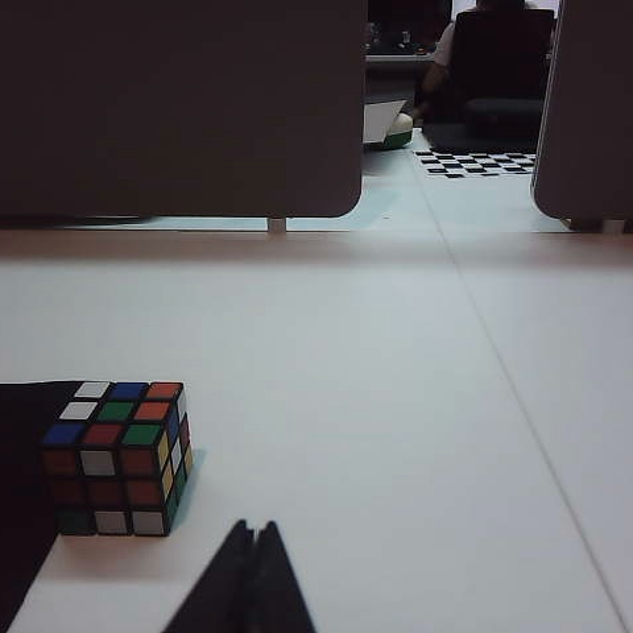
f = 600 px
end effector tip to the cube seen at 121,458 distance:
209 millimetres
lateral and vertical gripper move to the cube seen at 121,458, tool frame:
86 millimetres left, 126 millimetres down
